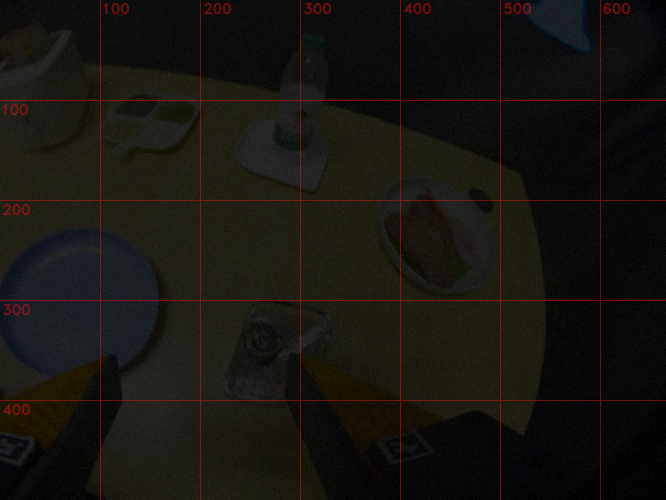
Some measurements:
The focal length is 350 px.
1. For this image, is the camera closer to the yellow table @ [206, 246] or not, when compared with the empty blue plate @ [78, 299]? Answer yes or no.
No.
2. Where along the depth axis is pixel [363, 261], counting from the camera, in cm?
46.1 centimetres.
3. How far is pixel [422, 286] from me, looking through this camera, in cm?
44.8 centimetres.
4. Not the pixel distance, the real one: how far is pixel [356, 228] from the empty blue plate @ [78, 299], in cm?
37.5 centimetres.
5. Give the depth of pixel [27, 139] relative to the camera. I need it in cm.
37.3 centimetres.
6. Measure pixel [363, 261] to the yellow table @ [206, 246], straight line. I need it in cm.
20.4 centimetres.
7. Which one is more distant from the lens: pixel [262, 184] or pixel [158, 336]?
Pixel [262, 184].
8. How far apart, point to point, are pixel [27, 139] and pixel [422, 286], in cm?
65.9 centimetres.
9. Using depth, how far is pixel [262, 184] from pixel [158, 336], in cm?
27.8 centimetres.
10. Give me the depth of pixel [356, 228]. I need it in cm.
48.5 centimetres.
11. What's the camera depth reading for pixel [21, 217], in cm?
34.3 centimetres.
